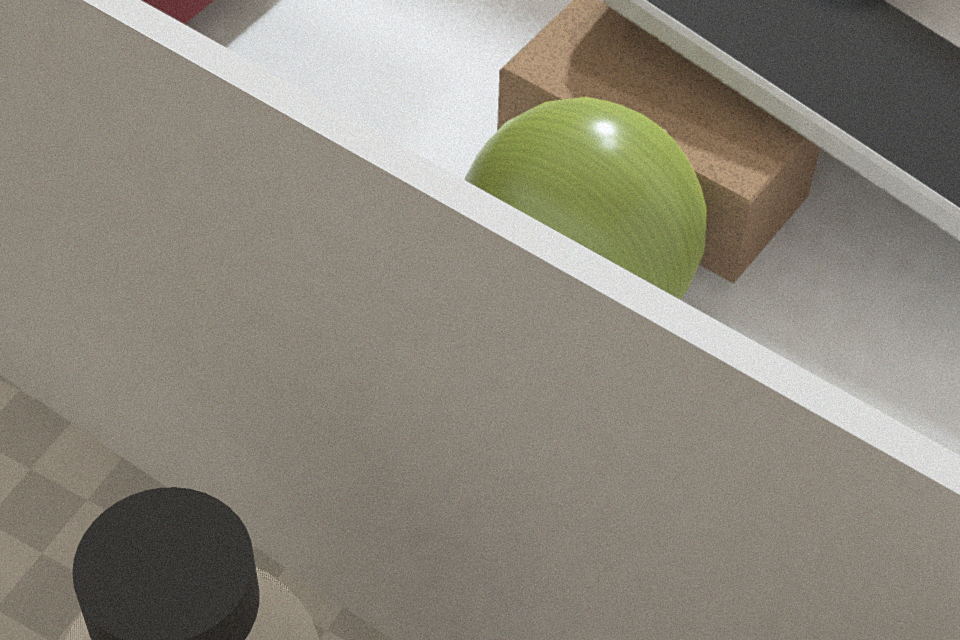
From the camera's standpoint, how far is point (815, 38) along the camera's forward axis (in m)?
0.51

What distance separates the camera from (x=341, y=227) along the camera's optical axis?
32.3 cm

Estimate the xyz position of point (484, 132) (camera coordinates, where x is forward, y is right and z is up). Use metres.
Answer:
(0.537, 0.001, 0.055)

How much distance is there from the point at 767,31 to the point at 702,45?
0.02 metres

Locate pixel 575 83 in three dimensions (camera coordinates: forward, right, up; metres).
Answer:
(0.501, 0.026, 0.065)

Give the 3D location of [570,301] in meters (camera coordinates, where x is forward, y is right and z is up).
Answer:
(0.294, 0.015, 0.003)

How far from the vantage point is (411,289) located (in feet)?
1.06

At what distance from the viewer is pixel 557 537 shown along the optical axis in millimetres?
351

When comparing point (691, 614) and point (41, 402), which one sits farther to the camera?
point (41, 402)

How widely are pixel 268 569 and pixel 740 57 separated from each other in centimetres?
18.5

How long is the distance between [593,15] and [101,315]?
0.587 ft

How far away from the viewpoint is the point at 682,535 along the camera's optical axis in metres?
0.32

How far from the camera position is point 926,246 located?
513 millimetres

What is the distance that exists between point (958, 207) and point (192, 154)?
220mm

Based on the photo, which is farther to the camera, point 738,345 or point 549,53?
point 549,53

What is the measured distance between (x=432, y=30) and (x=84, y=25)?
241 millimetres

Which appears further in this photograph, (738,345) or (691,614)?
(691,614)

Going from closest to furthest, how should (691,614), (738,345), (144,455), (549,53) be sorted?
(738,345), (691,614), (144,455), (549,53)

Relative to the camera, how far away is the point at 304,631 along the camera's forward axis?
0.33m

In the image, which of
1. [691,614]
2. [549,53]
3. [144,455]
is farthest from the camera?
[549,53]

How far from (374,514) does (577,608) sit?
2.15 inches

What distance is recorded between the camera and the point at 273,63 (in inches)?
21.75

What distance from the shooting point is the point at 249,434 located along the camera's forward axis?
0.41 metres
